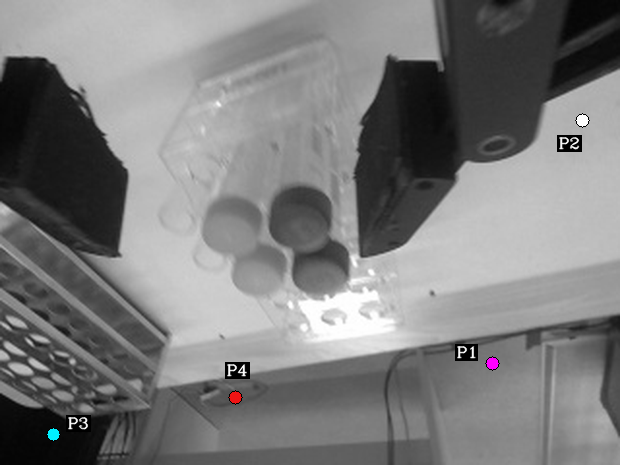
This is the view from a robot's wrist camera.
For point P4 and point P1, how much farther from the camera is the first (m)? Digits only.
0.30
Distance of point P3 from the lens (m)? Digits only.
1.23
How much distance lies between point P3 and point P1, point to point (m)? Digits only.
1.57
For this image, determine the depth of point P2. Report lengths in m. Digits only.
0.24
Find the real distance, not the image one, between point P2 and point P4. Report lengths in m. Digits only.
2.02
